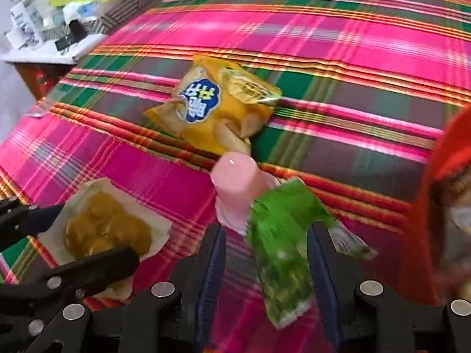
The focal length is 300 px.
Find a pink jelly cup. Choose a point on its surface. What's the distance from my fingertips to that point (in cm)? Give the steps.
Where the fingertips would meet: at (267, 235), depth ~ 12.9 cm
Pink jelly cup: at (239, 187), depth ~ 16.8 cm
Forward = object depth - fingertip depth = 16.8 - 12.9 = 3.9 cm
Right of the fingertips ~ -1.5 cm
Down from the fingertips ~ -1.7 cm
Total distance = sqrt(forward**2 + right**2 + down**2) = sqrt(3.9**2 + (-1.5)**2 + (-1.7)**2) = 4.5 cm
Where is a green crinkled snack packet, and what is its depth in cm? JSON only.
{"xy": [283, 256], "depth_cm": 13.8}
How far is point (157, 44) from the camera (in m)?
0.406
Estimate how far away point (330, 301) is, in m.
0.076
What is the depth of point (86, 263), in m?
0.120
